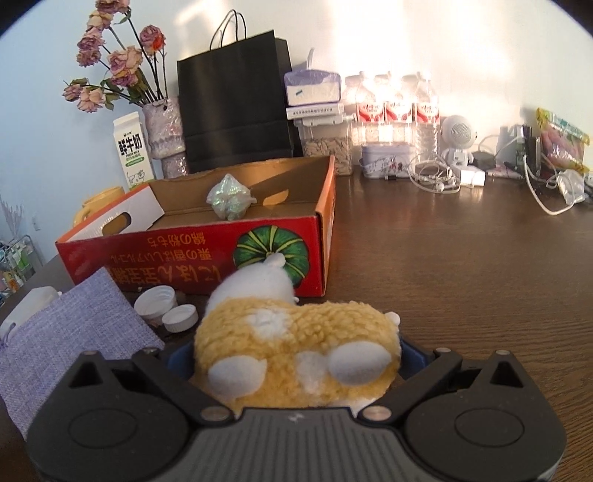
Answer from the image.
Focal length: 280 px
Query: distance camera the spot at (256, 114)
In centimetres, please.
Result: About 49.9 cm
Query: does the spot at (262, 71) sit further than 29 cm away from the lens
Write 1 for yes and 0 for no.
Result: 1
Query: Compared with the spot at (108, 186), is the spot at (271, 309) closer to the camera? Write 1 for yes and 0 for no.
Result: 1
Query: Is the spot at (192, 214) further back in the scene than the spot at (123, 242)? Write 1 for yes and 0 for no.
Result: 1
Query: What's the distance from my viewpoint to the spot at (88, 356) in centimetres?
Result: About 7.0 cm
